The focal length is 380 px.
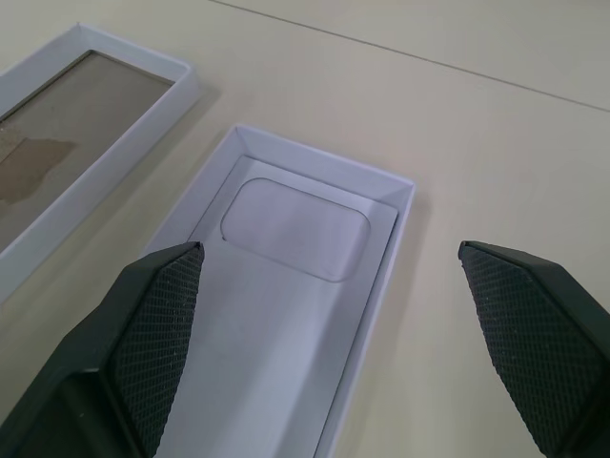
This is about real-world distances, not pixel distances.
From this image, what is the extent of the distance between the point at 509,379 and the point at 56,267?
0.688 ft

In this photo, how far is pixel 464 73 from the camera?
280mm

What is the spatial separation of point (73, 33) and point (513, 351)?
33.1 centimetres

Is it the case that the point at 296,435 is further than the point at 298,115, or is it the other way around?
the point at 298,115

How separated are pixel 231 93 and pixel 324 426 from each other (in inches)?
8.67

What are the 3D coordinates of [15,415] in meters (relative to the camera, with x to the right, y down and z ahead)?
(-0.040, 0.026, 0.052)

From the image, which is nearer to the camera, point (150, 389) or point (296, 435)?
point (150, 389)

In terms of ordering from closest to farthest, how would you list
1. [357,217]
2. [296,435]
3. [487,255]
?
1. [487,255]
2. [296,435]
3. [357,217]

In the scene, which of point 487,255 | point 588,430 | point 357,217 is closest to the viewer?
point 588,430

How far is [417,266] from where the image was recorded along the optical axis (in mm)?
197

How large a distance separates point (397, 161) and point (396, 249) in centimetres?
7.2

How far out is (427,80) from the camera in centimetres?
27.6

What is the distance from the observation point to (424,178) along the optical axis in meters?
0.228

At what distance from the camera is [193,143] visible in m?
0.243

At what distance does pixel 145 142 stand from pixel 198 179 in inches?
2.03

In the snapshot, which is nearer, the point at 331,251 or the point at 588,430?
the point at 588,430

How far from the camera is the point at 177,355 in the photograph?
0.262ft

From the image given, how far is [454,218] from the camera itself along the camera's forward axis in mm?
212

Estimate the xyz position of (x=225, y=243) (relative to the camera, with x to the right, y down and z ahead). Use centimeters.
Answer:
(-4.0, 0.8, 20.4)

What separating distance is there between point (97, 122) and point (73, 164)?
0.125 feet

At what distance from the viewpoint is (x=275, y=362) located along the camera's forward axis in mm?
173

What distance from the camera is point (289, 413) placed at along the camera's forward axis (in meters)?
0.161

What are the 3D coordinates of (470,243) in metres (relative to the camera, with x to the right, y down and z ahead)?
(0.046, 0.004, 0.101)
